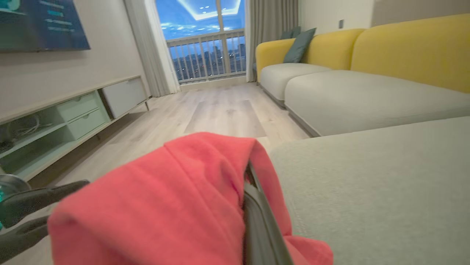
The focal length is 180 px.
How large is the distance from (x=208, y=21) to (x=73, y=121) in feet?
11.443

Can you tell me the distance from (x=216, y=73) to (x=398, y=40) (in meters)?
3.551

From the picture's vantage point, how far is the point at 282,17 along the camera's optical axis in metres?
3.527

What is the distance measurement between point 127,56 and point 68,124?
6.888 ft

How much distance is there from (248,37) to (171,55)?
1.676 metres

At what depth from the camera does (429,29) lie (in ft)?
3.178

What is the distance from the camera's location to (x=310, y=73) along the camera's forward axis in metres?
1.729

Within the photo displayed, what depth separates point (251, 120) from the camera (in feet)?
6.152

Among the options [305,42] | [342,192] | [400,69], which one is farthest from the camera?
[305,42]

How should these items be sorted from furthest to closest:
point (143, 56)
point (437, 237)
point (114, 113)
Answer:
1. point (143, 56)
2. point (114, 113)
3. point (437, 237)

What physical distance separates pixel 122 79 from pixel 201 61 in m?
2.322

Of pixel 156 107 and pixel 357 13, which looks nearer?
pixel 357 13

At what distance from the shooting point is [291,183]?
0.417 m

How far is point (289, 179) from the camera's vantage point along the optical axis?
43.4 cm

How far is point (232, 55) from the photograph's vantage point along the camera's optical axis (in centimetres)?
417.5

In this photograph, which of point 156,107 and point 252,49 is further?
point 252,49

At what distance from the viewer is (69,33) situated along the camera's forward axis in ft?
5.816

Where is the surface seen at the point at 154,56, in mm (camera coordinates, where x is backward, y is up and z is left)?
(-3518, 1471, 1548)

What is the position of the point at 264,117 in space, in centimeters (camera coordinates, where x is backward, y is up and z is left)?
(-187.7, 15.5, -30.7)

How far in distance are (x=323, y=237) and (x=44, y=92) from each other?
2.279 meters

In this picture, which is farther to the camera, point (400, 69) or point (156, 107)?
point (156, 107)

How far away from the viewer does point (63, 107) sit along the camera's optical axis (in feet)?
4.453

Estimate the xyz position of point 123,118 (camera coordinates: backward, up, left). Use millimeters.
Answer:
(-2568, 195, 1575)
